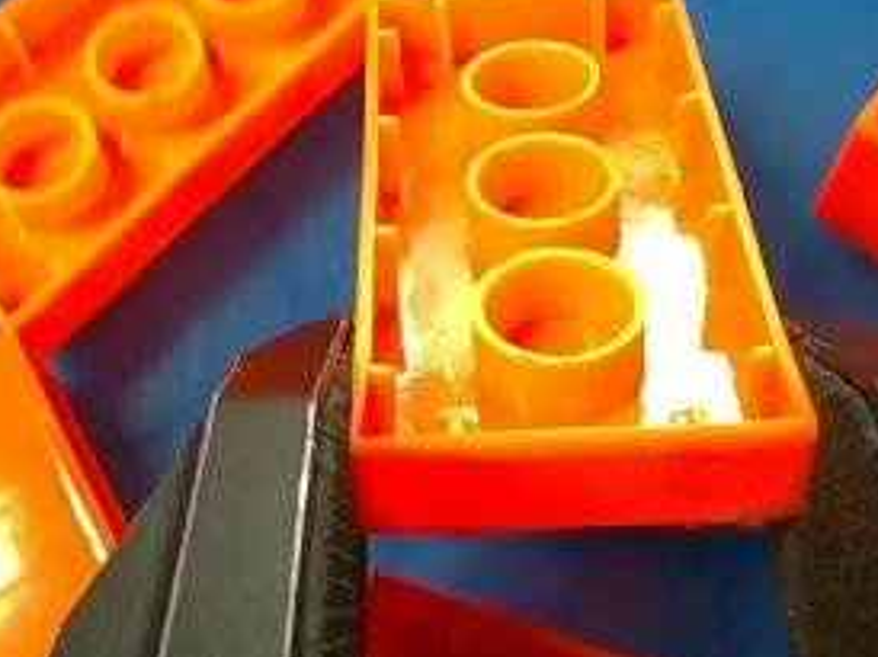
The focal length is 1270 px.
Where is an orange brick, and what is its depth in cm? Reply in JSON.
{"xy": [575, 94], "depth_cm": 11.1}
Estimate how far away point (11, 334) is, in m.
0.116
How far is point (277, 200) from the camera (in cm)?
13.6
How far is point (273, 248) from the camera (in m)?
0.133
